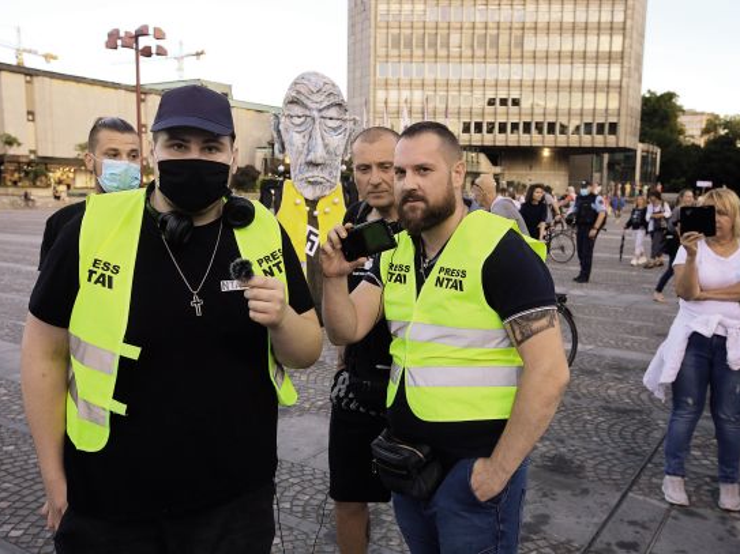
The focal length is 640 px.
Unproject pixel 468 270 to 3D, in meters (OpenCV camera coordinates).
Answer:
(0.31, -0.02, 1.99)

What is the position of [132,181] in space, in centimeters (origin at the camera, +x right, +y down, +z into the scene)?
(-141, -57, 381)

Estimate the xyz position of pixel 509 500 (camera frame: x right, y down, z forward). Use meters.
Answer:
(0.45, 0.72, 2.05)

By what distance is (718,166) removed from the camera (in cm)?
6021

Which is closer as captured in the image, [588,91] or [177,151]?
[177,151]

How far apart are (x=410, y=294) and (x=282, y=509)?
200 centimetres

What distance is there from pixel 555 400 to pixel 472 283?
0.43 meters

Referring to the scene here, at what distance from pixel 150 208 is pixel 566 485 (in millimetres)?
3106

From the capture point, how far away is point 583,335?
7750mm

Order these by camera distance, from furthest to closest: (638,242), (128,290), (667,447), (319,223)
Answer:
(638,242)
(319,223)
(667,447)
(128,290)

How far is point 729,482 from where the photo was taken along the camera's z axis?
361cm

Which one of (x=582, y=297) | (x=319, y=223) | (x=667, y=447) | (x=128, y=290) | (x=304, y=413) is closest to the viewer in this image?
(x=128, y=290)

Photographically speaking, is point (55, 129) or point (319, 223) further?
point (55, 129)

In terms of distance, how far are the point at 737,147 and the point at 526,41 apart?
25585mm

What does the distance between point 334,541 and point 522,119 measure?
75.6 metres

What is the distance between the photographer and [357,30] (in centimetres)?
7817

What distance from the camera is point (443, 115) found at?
74.7 meters

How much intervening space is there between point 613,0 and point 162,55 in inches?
2361

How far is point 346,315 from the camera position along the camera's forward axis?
2.26m

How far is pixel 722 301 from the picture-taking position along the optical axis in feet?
12.1

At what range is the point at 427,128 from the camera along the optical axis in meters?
2.18

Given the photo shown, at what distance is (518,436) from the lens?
1.88 meters

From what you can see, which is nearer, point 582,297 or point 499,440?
point 499,440
